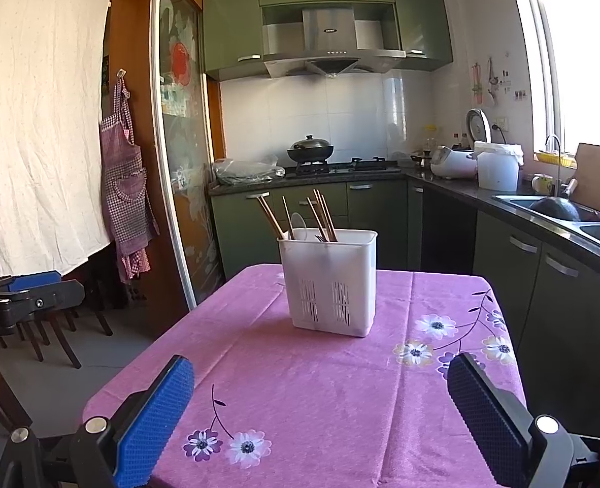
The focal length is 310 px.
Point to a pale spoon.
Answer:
(298, 224)

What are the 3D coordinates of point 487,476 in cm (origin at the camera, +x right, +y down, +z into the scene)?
(18.5, 22.6, 20.3)

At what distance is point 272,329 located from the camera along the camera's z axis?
0.52 metres

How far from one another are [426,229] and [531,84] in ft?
3.48

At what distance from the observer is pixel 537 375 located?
68.0 centimetres

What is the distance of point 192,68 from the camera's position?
172.5 cm

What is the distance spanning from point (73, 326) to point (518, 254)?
109.47 inches

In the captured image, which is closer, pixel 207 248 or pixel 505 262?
pixel 505 262

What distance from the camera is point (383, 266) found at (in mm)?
2125

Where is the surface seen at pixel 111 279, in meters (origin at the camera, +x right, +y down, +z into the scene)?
(-1.527, 0.251, 2.196)

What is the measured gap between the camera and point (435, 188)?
143.9 centimetres

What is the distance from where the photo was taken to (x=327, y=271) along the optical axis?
0.45 m

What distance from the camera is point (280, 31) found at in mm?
2080

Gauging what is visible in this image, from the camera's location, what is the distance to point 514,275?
835mm

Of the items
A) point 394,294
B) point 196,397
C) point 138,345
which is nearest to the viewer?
point 196,397

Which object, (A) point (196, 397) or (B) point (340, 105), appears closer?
(A) point (196, 397)

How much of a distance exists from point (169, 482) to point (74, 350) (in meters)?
2.08

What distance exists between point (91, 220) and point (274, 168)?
1.21 metres
